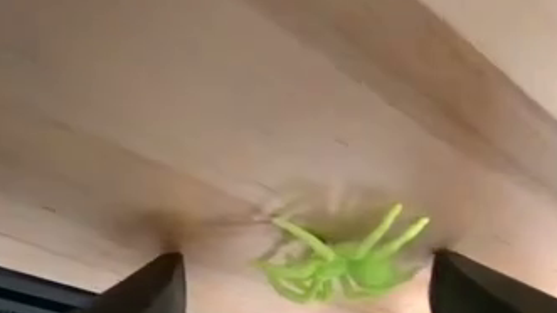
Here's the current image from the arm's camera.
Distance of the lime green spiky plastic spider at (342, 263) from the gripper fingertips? 0.006 m.
